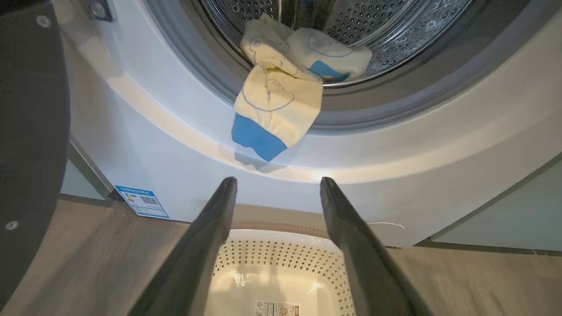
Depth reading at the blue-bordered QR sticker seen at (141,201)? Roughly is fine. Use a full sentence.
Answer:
Measured from the camera, the blue-bordered QR sticker seen at (141,201) is 40 centimeters away.
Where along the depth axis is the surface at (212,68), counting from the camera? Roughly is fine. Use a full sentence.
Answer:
The distance between the lens and the surface at (212,68) is 21 centimeters.
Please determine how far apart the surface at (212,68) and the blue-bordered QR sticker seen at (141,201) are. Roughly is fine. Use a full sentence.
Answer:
The blue-bordered QR sticker seen at (141,201) lies at a distance from the surface at (212,68) of about 32 centimeters.
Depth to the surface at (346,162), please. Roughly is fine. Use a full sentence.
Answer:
The distance from the camera to the surface at (346,162) is 29 centimeters.
